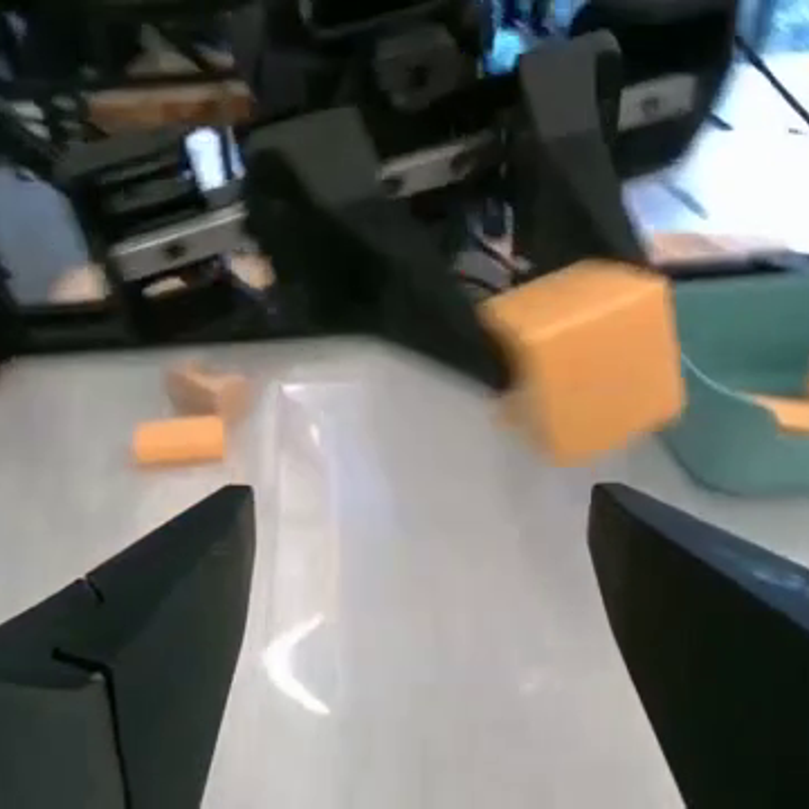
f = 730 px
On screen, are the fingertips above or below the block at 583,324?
Below.
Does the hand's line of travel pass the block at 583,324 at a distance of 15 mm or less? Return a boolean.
False
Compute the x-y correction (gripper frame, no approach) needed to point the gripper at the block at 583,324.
Right: 2.7 cm / up: 2.3 cm.
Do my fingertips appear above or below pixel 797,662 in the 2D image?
Above.
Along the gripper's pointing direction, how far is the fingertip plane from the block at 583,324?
About 2.9 cm.
